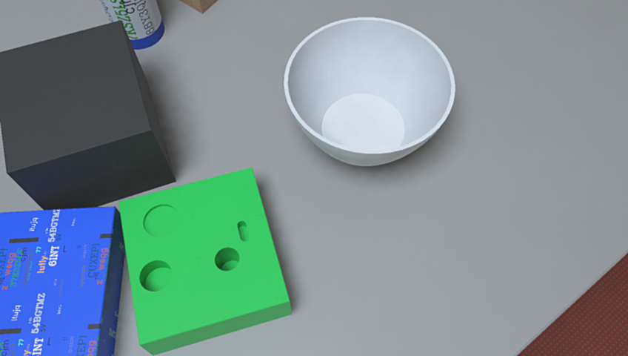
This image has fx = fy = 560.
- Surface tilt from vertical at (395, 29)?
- 10 deg
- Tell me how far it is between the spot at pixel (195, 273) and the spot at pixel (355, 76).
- 235 mm
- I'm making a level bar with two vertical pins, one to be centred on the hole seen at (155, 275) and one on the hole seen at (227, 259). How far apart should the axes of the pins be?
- 54 mm
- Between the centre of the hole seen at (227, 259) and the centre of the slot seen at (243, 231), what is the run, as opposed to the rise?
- 25 mm
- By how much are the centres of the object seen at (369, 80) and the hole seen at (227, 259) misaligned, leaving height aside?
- 179 mm
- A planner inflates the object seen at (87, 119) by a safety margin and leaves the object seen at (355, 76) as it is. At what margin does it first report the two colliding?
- 107 mm
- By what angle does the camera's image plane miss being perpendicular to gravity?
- 28 deg
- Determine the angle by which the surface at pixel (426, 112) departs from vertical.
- 25 deg
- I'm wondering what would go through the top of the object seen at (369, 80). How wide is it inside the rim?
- 133 mm
